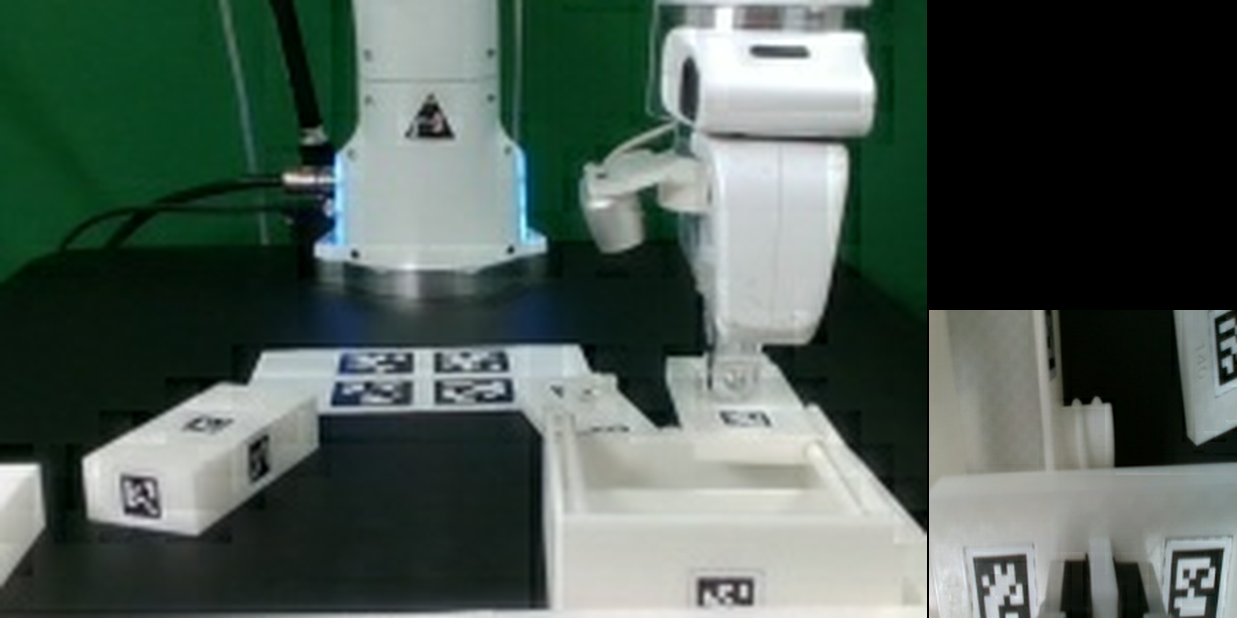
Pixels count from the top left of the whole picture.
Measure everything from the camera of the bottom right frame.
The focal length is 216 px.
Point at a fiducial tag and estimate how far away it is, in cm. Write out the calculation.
Location: (998, 585)
Edge pixels: (970, 583), (1034, 580)
Span in the image = √((1034 − 970)² + (583 − 580)²) = 64 px
Actual span ≈ 2.2 cm
Depth = focal length × actual span ÷ span in the image = 216 × 2.2 ÷ 64 = 7.4 cm
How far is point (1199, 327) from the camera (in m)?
0.109
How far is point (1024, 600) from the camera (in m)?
0.077
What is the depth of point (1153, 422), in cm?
12.9
